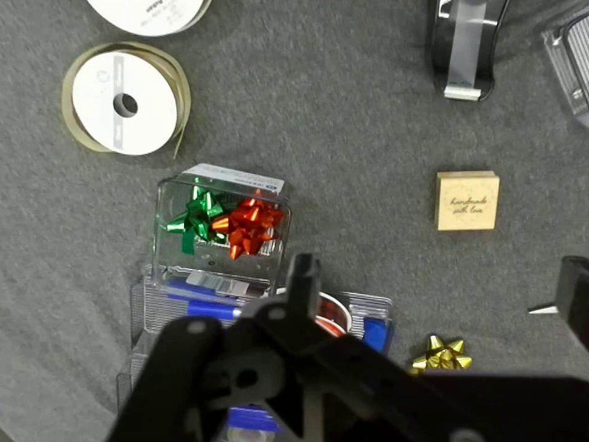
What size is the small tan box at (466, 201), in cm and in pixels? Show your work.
True size ~ 5.6 cm
Endpoints: (435, 201), (498, 201)
Apparent size = 498 - 435 = 63 px
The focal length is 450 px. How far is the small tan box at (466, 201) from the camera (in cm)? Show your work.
Depth = focal length * true size / apparent size = 450 * 5.6 / 63 = 40.0 cm
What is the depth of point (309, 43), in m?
0.369
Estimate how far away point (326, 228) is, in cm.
43.7
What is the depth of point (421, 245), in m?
0.446
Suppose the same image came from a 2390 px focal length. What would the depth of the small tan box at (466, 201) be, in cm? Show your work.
Depth = focal length * true size / apparent size = 2390 * 5.6 / 63 = 212.4 cm
